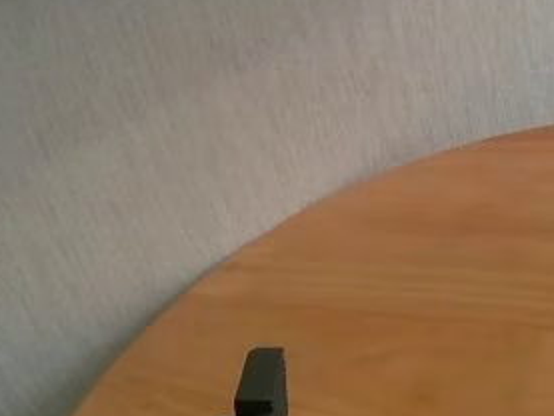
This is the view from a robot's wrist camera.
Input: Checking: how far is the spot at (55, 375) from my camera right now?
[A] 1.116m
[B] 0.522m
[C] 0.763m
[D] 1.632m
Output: B
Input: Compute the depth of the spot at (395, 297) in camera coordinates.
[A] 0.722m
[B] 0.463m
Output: B
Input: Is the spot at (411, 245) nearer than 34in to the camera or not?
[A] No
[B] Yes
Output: B
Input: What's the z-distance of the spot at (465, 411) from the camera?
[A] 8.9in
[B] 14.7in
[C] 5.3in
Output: B
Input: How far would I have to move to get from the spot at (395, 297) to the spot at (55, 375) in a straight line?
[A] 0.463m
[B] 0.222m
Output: B
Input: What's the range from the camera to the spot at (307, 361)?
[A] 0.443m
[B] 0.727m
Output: A
